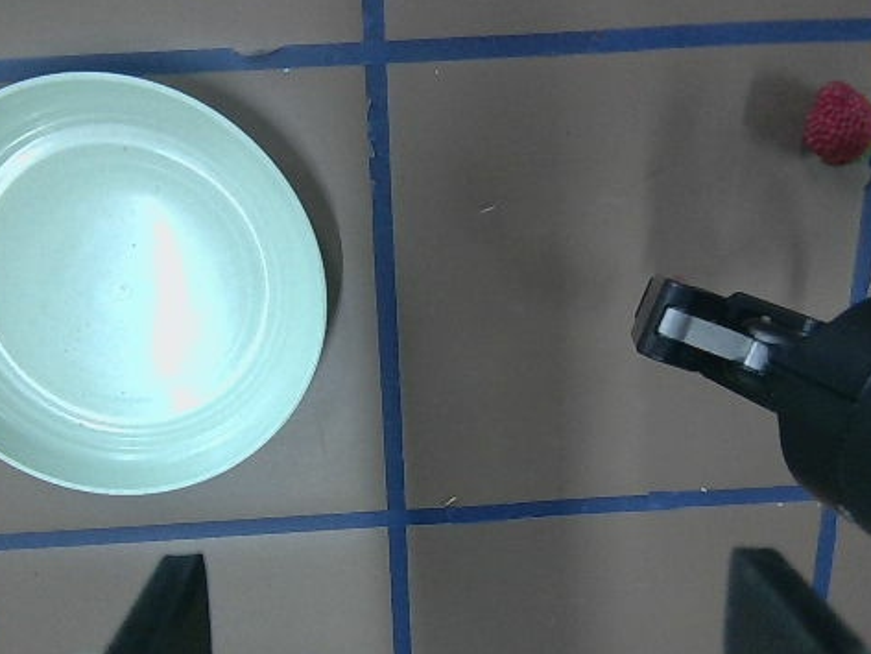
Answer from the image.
Fingertips: closer than 19 cm to the plate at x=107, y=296? Reply YES or NO. NO
In which lateral direction, left or right, does the small red strawberry sit relative to the gripper? Reply in plain English. In the photo, the small red strawberry is found to the right of the gripper.
How far is the small red strawberry in front of your fingers, counting only the gripper's forward direction? Reply in plain English. In the gripper's forward direction, the gap from the tips to the small red strawberry measures 25.3 cm.
Does the hand have to go higher or lower in its camera image to point at the small red strawberry? Reply in plain English. Pointing the TCP at the small red strawberry means moving it in the image up.
